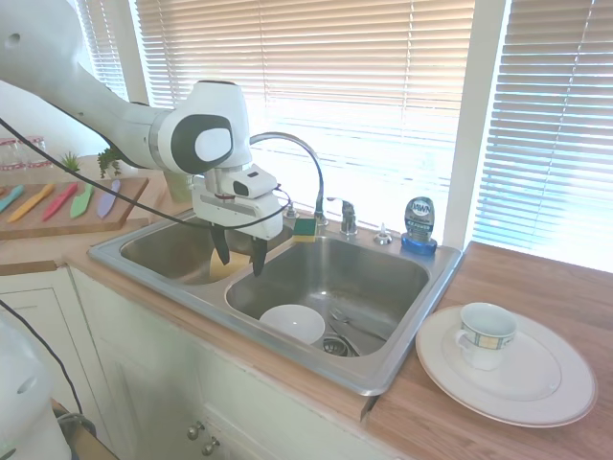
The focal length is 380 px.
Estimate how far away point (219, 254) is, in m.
0.76
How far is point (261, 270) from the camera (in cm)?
72.6
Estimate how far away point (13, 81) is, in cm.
37.0
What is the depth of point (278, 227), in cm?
65.3
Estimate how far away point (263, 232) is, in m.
0.64
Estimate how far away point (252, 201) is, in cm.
61.9
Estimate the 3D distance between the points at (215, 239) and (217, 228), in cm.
2.8
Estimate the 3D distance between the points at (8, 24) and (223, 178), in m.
0.34
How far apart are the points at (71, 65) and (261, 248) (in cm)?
40.4
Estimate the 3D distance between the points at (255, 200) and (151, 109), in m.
0.21
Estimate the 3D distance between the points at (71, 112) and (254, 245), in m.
0.34
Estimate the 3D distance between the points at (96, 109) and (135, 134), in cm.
5.7
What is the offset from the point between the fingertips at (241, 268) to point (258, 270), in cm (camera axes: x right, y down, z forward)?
3.7, 0.0, -3.5
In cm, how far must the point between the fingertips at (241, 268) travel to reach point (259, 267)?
5.4
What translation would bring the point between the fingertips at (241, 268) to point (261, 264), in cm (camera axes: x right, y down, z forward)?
4.3, -1.3, -3.7
